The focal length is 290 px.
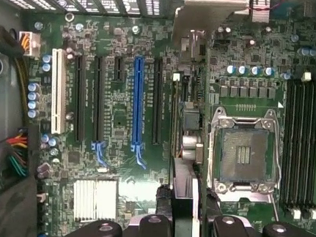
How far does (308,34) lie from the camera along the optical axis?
0.30m

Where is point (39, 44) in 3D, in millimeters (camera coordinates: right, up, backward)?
(-121, 76, -300)

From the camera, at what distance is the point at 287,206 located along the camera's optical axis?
30.8 centimetres

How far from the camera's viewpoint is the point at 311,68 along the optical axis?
0.983 ft

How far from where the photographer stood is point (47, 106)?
0.31 m

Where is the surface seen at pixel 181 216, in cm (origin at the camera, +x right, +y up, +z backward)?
(1.1, -4.4, -13.0)

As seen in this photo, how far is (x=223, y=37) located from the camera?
0.982ft

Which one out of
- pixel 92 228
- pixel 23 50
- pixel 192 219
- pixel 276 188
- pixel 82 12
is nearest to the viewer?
pixel 92 228

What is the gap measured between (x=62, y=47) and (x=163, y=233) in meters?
0.26

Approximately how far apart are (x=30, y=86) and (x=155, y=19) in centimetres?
14.6

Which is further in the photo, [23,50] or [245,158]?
[245,158]

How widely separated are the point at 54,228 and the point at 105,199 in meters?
0.07

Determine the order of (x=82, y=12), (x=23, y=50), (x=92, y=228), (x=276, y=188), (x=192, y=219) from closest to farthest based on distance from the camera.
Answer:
(x=92, y=228) → (x=192, y=219) → (x=23, y=50) → (x=82, y=12) → (x=276, y=188)

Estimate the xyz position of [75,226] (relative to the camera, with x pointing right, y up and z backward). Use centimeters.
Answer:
(-8.9, -11.7, -32.0)

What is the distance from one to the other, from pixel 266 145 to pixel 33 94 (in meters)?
0.25

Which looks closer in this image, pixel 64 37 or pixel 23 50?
pixel 23 50

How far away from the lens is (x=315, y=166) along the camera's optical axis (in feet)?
1.01

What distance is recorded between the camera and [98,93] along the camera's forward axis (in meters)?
0.30

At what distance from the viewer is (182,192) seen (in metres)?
0.14

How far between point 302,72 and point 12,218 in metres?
0.31

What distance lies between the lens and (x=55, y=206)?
0.32 metres

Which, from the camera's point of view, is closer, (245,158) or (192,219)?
(192,219)

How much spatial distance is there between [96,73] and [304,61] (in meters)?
0.22
